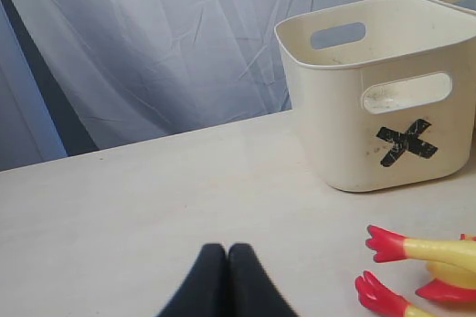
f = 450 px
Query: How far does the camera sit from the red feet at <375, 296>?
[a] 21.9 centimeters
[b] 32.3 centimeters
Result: b
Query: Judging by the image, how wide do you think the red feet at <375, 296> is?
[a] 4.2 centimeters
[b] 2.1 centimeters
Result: b
